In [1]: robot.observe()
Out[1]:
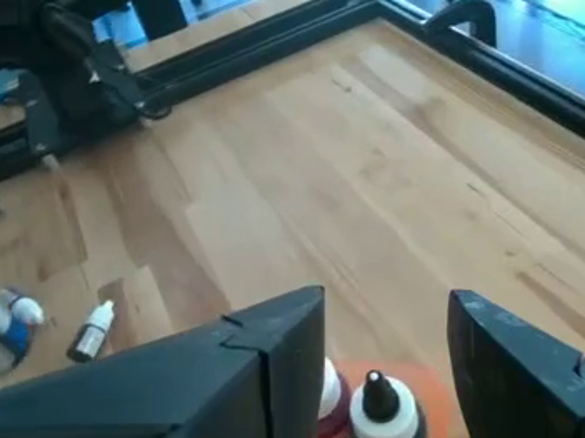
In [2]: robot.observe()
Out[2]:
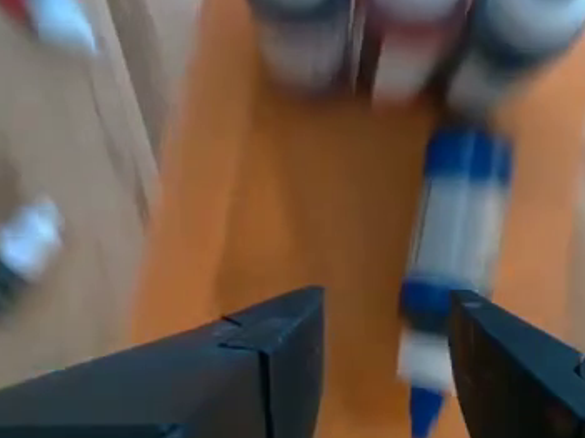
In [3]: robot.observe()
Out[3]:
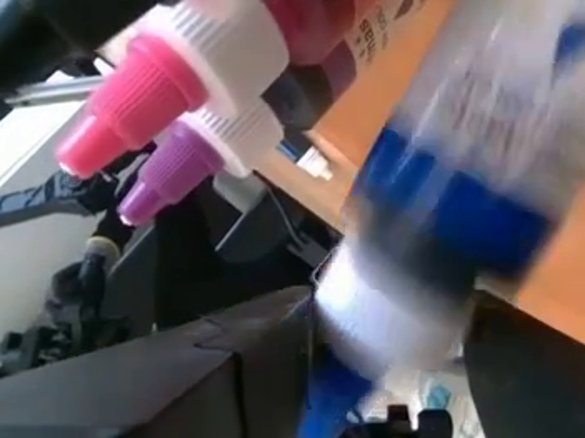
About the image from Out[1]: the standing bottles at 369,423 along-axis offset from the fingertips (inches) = 3.2
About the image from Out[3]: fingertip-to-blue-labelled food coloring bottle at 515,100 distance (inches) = 2.0
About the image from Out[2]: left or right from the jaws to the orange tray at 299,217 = left
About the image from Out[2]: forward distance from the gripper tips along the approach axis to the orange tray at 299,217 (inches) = 4.6
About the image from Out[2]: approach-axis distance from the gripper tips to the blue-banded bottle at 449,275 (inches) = 3.0
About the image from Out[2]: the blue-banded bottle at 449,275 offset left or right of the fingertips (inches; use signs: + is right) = 1.0
